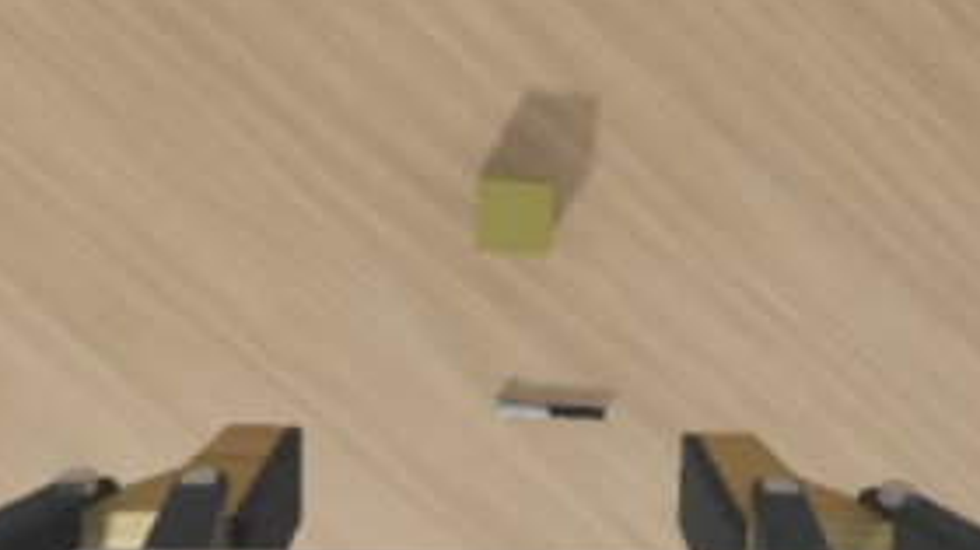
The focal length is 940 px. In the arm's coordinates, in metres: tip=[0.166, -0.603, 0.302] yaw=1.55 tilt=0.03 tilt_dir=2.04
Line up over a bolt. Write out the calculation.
Bolt: at (547, 411)
Spot straight below the gripper: (483, 246)
Error right in the picture ≈ 0.027 m
Error up in the picture ≈ -0.071 m
Picture right, in the arm's axes = (cos(yaw), sin(yaw)) = (cos(1.55), sin(1.55)) = (0.021, 1.000)
Picture up, in the arm's axes = (-sin(yaw), cos(yaw)) = (-1.000, 0.021)
Move = error right · picture right + error up · picture up = 0.027 · (0.021, 1.000) + (-0.071) · (-1.000, 0.021) = (0.072, 0.026) m
Goal = tip + move = (0.166, -0.603) + (0.072, 0.026) = (0.238, -0.577) m
Distance to move = √(0.072² + 0.026²) = 0.077 m
Lined up already (within 0.02 m)? 0.077 ≥ 0.02, so no
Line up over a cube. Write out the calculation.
Cube: at (516, 211)
Spot straight below the gripper: (483, 246)
Error right in the picture ≈ 0.012 m
Error up in the picture ≈ 0.013 m
Picture right, in the arm's axes = (cos(yaw), sin(yaw)) = (cos(1.55), sin(1.55)) = (0.021, 1.000)
Picture up, in the arm's axes = (-sin(yaw), cos(yaw)) = (-1.000, 0.021)
Move = error right · picture right + error up · picture up = 0.012 · (0.021, 1.000) + 0.013 · (-1.000, 0.021) = (-0.013, 0.012) m
Goal = tip + move = (0.166, -0.603) + (-0.013, 0.012) = (0.153, -0.591) m
Distance to move = √((-0.013)² + 0.012²) = 0.018 m
Lined up already (within 0.02 m)? 0.018 < 0.02, so yes
